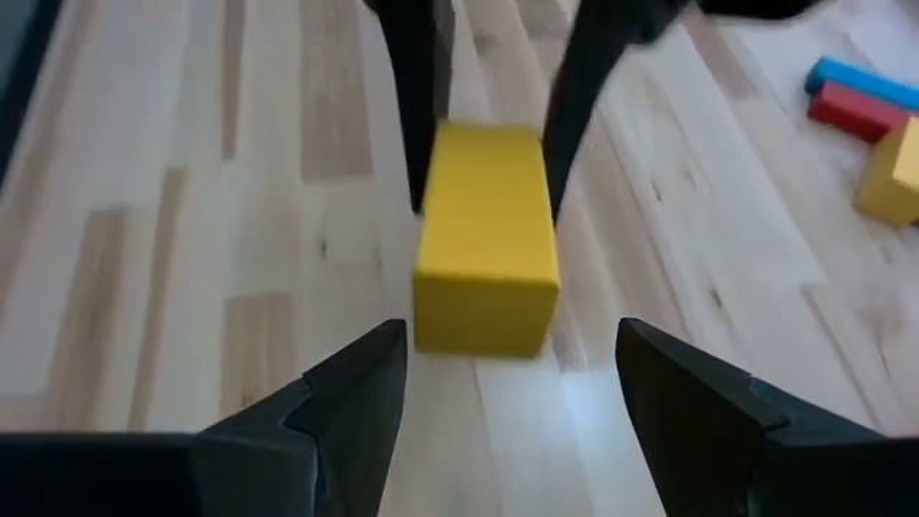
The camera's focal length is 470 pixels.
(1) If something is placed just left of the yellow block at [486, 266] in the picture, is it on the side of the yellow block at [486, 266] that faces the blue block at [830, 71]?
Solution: No.
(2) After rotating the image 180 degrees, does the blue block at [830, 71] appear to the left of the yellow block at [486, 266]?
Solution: Yes.
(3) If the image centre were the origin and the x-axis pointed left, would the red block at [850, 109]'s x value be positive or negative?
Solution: Negative.
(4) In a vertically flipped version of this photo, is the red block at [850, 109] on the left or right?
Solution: Right.
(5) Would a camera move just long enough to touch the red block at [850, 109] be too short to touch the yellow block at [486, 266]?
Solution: No.
